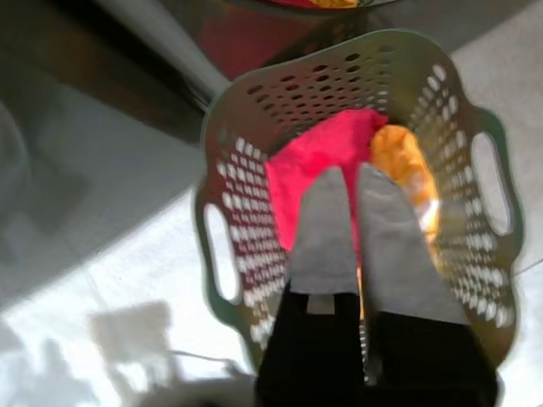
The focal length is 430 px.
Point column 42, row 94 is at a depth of 41.0 centimetres.
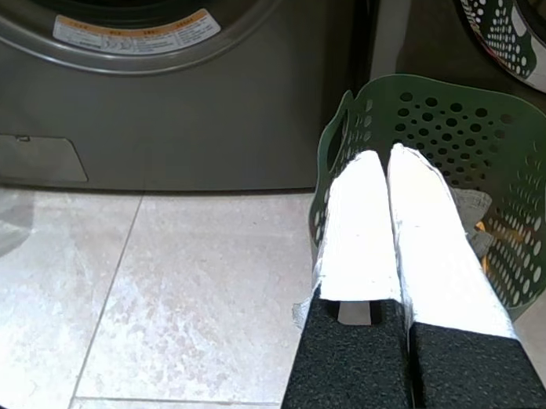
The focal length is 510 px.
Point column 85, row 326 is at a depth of 84.8 centimetres.
